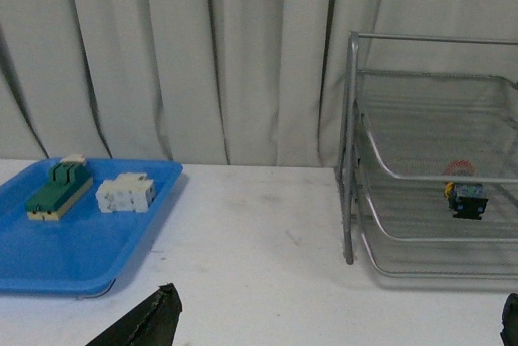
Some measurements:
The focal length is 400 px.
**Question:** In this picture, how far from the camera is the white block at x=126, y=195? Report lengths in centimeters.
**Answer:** Around 58.4 cm.

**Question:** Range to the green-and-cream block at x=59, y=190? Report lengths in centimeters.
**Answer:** Around 60.3 cm.

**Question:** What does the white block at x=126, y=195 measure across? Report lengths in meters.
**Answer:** Around 0.083 m.

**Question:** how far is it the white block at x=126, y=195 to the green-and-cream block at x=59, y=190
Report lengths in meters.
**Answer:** Around 0.113 m.

